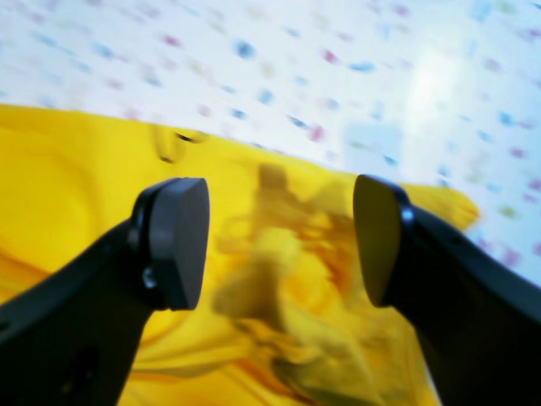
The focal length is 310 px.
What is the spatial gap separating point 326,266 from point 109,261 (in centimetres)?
18.0

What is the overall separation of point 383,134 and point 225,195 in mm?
128

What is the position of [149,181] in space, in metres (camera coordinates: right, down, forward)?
(-0.093, -0.016, 0.238)

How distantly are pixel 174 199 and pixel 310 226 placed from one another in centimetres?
15.8

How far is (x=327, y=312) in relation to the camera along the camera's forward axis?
23.0cm

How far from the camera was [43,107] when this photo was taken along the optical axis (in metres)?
0.239

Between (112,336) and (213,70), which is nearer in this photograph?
(112,336)

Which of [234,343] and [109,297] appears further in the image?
[234,343]

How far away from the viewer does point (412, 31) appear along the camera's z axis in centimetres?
22.9

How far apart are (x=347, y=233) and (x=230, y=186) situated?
3.75 inches

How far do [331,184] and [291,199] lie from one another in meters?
0.031

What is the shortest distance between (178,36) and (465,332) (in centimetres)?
25.7

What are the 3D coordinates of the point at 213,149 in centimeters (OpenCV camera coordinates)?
(-4.3, -4.1, 23.5)

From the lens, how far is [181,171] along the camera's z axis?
0.237 meters

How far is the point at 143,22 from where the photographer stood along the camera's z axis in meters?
0.237

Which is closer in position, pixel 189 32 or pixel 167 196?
pixel 167 196

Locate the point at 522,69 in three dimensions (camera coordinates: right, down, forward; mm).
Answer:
(185, -98, 220)

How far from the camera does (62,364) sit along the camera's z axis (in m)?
0.059

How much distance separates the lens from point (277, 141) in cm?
23.3

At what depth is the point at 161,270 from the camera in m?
0.081

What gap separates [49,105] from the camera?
23.9 centimetres
